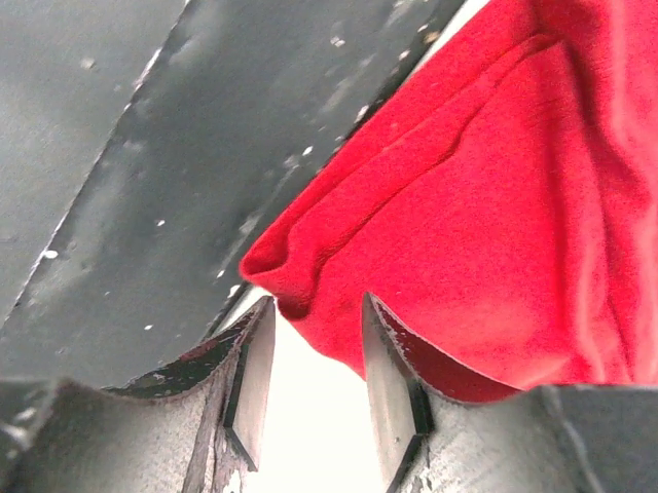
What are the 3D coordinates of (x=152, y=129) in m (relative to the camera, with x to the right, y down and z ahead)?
(-0.051, -0.035, 0.115)

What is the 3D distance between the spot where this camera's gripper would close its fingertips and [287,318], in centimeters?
1.6

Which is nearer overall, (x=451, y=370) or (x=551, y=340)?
(x=451, y=370)

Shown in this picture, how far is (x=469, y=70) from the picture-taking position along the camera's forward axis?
0.141 m

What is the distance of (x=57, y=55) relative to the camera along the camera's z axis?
10.0 centimetres

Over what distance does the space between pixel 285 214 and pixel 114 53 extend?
0.067 meters

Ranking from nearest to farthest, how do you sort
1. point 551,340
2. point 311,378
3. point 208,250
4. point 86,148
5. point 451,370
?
point 451,370, point 86,148, point 208,250, point 311,378, point 551,340

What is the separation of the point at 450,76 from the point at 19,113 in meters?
0.130

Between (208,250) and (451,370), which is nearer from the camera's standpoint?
(451,370)

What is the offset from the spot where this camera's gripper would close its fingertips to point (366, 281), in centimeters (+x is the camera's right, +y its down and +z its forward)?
(1.9, -0.7, 1.2)

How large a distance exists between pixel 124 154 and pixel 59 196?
2.2 cm

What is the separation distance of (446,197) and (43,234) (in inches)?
5.41

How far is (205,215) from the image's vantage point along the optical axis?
13.3 centimetres

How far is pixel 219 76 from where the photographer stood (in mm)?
114

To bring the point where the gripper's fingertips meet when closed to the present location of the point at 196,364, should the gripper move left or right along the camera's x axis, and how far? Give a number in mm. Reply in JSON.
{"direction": "left", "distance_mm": 24}

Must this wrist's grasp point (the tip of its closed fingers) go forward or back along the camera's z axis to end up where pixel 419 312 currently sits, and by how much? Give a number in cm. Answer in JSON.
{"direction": "forward", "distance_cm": 3.0}

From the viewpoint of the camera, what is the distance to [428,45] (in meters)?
0.131

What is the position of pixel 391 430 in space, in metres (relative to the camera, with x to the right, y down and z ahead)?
(0.013, 0.039, 0.085)

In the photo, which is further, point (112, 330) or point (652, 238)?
point (652, 238)

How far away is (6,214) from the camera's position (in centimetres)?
11.2

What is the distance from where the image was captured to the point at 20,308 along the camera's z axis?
12.6 cm

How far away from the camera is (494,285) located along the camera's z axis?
0.605 ft

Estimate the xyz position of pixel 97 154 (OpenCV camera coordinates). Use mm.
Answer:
(-66, -27, 113)

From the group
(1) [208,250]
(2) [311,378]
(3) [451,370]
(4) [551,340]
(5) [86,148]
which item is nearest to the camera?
(3) [451,370]

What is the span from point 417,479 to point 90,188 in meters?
0.113

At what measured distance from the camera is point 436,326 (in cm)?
18.6
